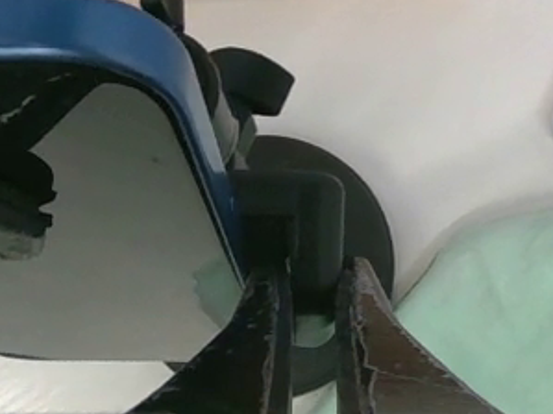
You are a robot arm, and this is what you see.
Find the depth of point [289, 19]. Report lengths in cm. approx. 37.2 centimeters
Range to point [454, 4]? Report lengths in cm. approx. 36.6 centimeters
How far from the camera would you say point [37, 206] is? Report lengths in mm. approx. 109 millimeters
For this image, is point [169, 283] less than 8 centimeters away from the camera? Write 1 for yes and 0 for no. 0
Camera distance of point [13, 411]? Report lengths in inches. approx. 13.5 inches
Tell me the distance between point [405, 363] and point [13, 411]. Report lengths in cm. approx. 28.8 centimeters
